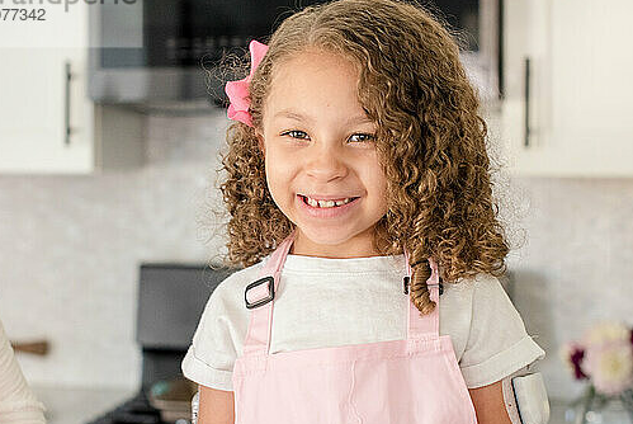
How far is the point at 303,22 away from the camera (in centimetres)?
106

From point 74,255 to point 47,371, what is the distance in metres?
0.28

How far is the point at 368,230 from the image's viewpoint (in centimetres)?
110

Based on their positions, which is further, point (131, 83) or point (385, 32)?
point (131, 83)

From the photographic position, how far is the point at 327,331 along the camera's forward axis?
1056mm

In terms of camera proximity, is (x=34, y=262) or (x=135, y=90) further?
(x=34, y=262)

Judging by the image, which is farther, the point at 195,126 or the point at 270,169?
the point at 195,126

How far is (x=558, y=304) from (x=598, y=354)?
259 mm

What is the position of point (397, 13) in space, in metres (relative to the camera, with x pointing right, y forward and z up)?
(0.09, 1.04, 0.21)

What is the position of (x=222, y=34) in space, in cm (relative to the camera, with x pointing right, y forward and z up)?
(-16, 172, 31)

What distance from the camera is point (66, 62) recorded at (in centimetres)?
178

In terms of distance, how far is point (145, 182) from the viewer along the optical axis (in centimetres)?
214

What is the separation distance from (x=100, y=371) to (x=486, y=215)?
1342 mm

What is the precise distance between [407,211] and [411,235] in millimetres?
34

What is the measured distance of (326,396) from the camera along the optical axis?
1.02 meters

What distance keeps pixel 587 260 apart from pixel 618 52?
0.51 metres

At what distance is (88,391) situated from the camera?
2180mm

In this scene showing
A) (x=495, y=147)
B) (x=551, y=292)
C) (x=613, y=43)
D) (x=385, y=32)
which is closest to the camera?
(x=385, y=32)

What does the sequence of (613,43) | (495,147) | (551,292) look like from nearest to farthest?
(495,147), (613,43), (551,292)

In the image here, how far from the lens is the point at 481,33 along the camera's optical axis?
1.64m

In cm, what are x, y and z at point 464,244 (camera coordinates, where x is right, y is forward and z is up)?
(16, 106, -4)

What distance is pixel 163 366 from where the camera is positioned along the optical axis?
6.93 feet

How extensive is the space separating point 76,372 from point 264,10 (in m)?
0.98
